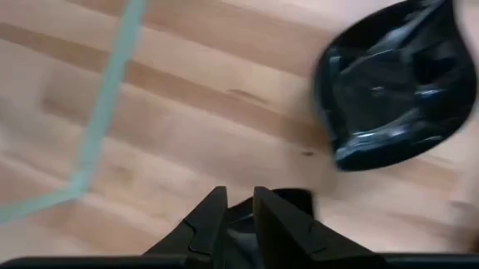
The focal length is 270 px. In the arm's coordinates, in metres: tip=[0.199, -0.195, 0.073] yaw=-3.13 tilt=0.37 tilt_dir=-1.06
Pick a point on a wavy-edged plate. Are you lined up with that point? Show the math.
Wavy-edged plate: pixel (396, 83)
Spot straight below the gripper: (254, 171)
Error right in the image ≈ 0.088 m
Error up in the image ≈ 0.057 m
Image right, in the arm's axes = (cos(yaw), sin(yaw)) = (cos(-3.13), sin(-3.13)) = (-1.000, -0.012)
Image up, in the arm's axes = (-sin(yaw), cos(yaw)) = (0.012, -1.000)
Move = error right · image right + error up · image up = 0.088 · (-1.000, -0.012) + 0.057 · (0.012, -1.000) = (-0.087, -0.058) m
New position = tip + move = (0.199, -0.195) + (-0.087, -0.058) = (0.112, -0.253) m
Distance to move = √((-0.087)² + (-0.058)²) = 0.105 m
Lined up (within 0.02 m)? 0.105 ≥ 0.02, so no
